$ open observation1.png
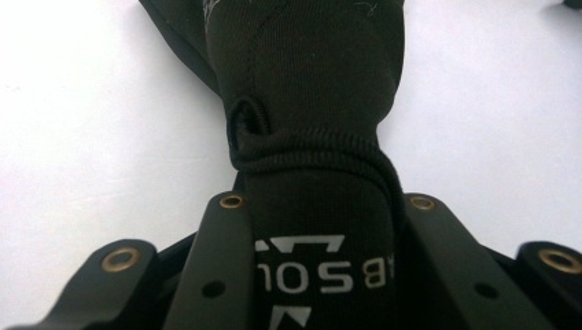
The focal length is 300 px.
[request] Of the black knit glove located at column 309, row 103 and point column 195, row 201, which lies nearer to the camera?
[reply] the black knit glove located at column 309, row 103
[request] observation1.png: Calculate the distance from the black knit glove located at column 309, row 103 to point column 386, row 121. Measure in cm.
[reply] 7.3 centimeters
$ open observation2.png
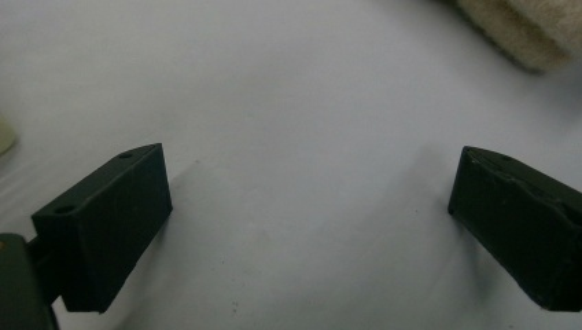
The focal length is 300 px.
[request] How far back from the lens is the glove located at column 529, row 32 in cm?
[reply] 11.5 centimeters
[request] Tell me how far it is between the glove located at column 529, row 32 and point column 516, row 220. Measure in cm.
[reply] 9.2 centimeters
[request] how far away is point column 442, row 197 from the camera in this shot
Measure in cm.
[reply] 10.0 centimeters
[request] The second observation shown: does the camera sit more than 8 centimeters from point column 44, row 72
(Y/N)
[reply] Y
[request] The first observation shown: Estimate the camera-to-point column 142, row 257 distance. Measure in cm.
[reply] 6.3 centimeters
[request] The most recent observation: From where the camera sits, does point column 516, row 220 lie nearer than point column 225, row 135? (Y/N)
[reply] Y
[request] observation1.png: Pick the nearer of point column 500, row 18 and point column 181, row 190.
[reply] point column 181, row 190
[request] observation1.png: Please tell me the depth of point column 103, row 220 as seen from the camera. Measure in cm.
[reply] 11.3 centimeters
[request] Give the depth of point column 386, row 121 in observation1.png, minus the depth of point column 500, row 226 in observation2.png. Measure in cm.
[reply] 6.1 centimeters
